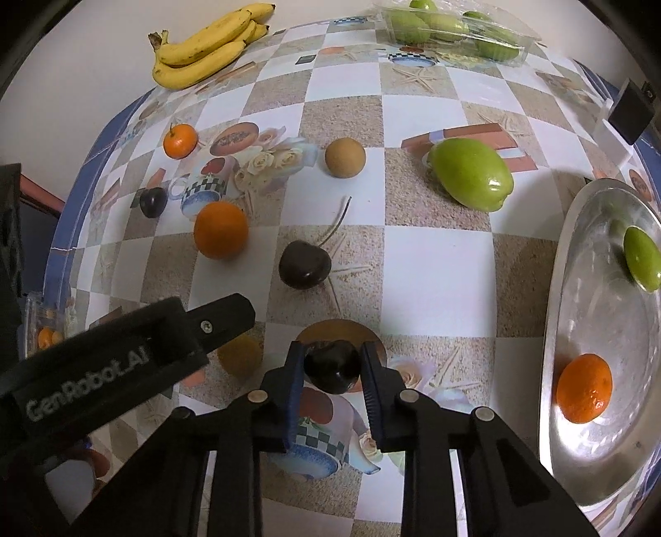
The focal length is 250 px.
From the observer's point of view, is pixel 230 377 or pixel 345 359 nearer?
pixel 345 359

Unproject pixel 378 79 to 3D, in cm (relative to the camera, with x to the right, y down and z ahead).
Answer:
(4.4, -18.3, 16.9)

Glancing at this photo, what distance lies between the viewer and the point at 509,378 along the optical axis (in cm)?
10.9

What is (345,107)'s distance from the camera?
169 millimetres

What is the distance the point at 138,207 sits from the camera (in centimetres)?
20.9

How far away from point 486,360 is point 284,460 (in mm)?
131

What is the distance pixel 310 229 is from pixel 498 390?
0.15 meters

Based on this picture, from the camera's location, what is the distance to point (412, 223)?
0.14m

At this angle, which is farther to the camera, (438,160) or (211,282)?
(211,282)

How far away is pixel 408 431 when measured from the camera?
0.215 feet

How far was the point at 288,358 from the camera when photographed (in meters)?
0.10

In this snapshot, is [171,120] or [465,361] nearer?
[465,361]

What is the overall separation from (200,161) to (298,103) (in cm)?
10.5

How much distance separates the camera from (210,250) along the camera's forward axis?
141 mm

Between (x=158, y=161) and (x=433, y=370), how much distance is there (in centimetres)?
33.0

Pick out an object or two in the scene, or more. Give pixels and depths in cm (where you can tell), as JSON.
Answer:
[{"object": "dark round fruit", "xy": [332, 365], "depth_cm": 11.1}, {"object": "orange fruit", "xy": [584, 388]}]

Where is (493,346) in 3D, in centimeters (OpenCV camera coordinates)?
(9.0, 3.4, 11.5)

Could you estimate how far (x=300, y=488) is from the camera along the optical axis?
0.392 ft
